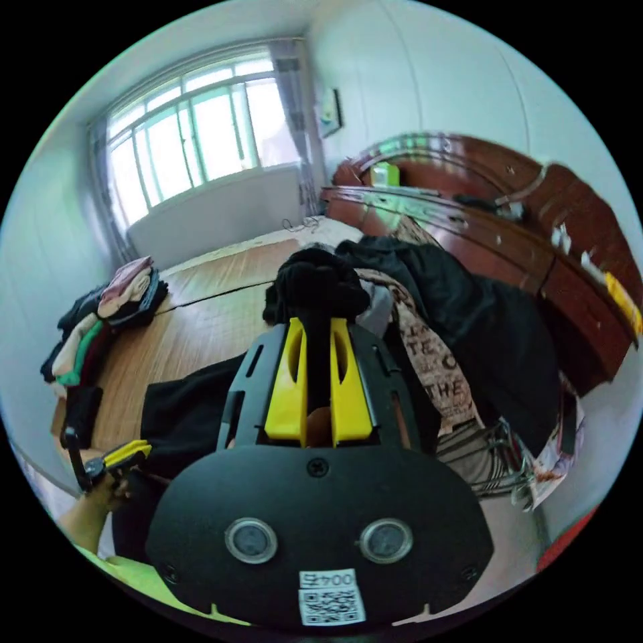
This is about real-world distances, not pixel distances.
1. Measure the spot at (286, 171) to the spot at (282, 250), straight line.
Close to 1513 millimetres.
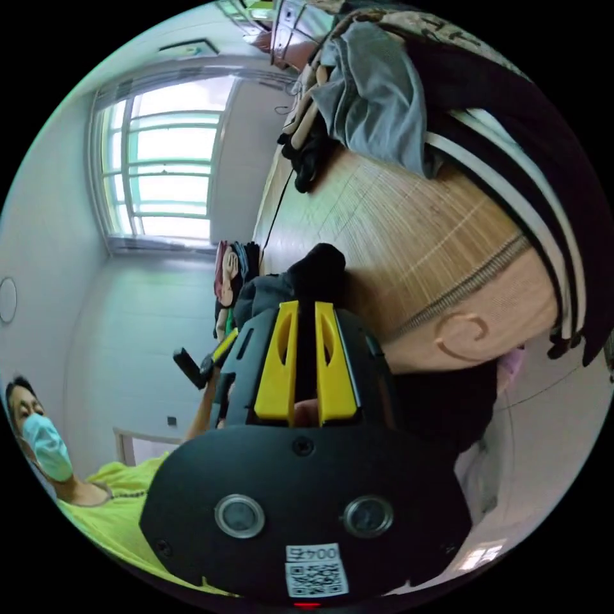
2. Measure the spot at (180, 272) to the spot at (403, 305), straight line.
Close to 3387 millimetres.
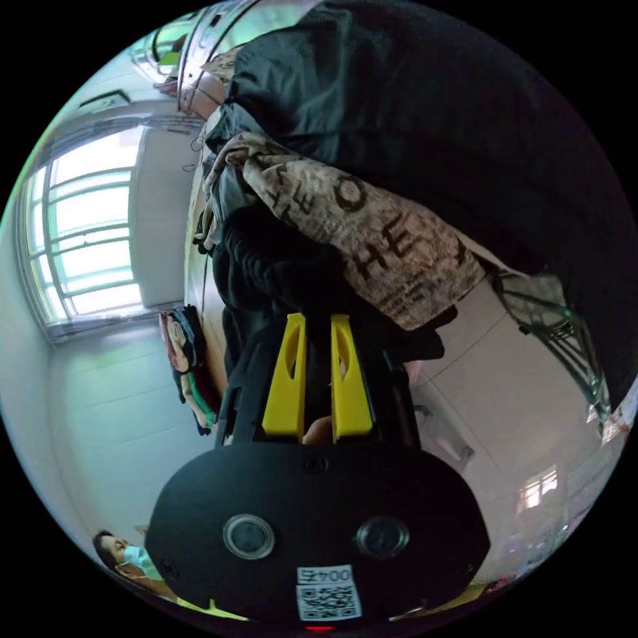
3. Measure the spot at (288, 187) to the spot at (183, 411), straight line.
Close to 2864 millimetres.
